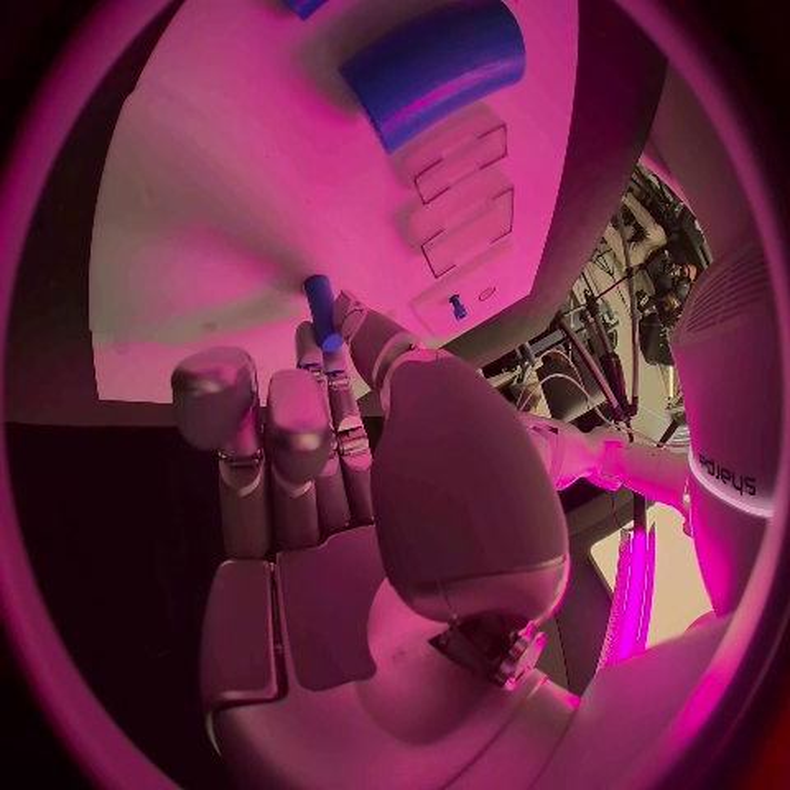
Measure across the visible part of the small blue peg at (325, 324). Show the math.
Actual size ≈ 4.5 cm
Edges: (314, 275), (332, 352)
Size in the image = √((332 - 314)² + (352 - 275)²) = 79 px
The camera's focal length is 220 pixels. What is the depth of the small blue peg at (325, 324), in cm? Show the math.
Distance from the camera = focal length · actual size / size in the image = 220 · 4.5 / 79 = 12.5 cm
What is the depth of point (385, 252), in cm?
14.4
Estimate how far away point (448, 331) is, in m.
0.30
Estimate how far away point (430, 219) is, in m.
0.11
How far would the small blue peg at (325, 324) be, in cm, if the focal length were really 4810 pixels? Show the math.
Distance from the camera = focal length · actual size / size in the image = 4810 · 4.5 / 79 = 274.0 cm
